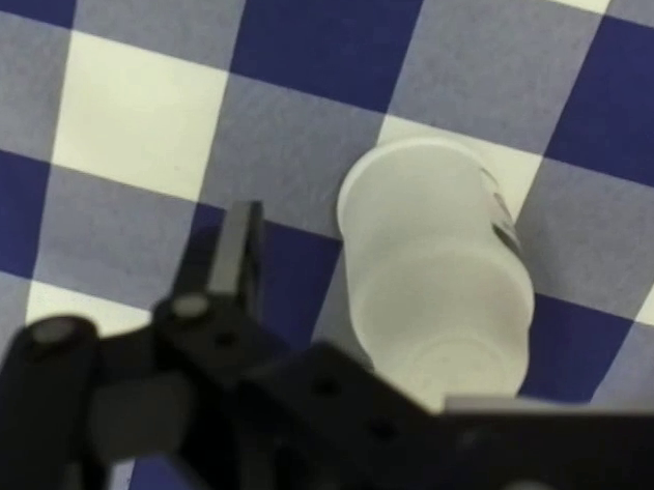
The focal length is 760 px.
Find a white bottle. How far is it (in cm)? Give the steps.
Pixel: (441, 294)
Edges: (348, 288), (519, 255)
Size in the image = √((519 − 348)² + (288 − 255)²) = 174 px
Real size ≈ 3.8 cm
Distance from the camera = focal length × real size ÷ size in the image = 760 × 3.8 ÷ 174 = 16.6 cm
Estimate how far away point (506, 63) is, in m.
0.197
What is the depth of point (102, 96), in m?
0.211
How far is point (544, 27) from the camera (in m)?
0.193
